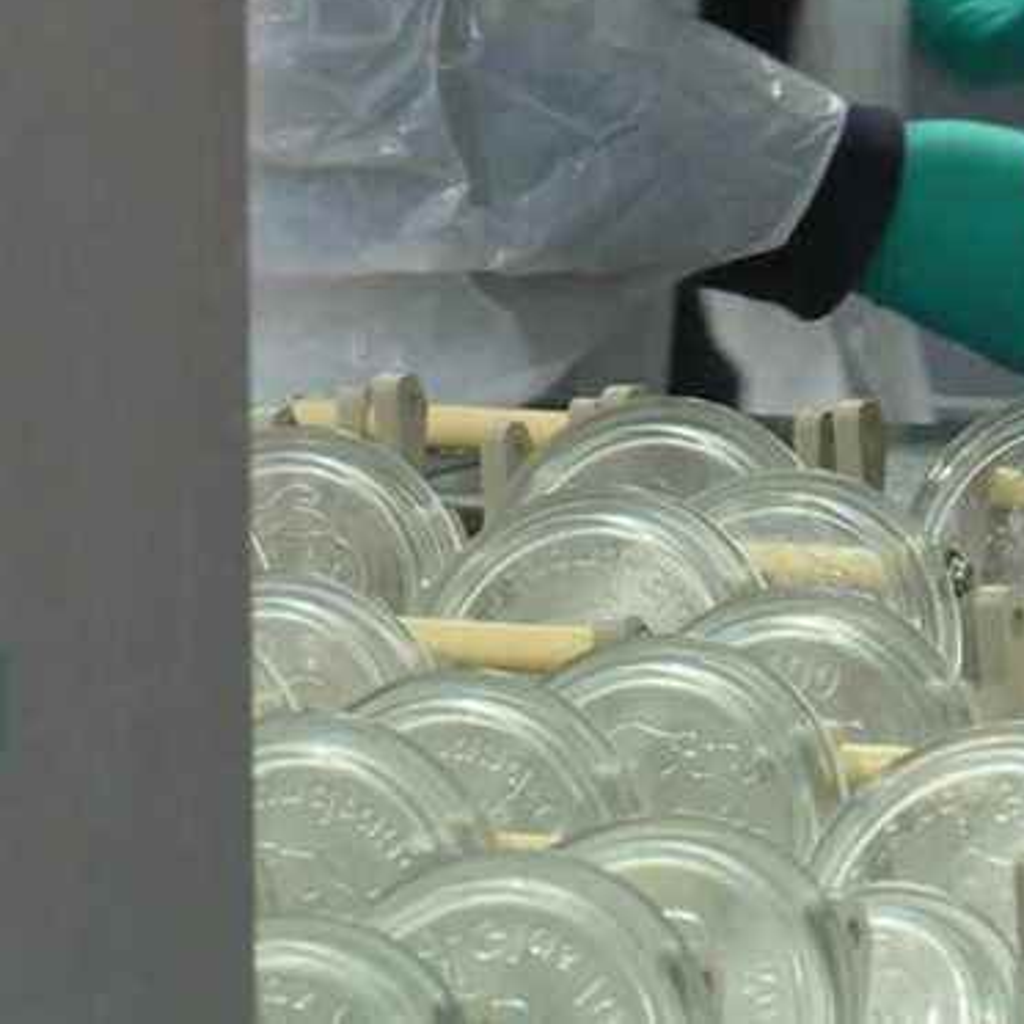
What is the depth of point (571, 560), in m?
2.842
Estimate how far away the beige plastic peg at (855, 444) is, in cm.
313.2
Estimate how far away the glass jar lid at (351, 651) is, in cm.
270.1
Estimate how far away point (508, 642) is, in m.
2.762
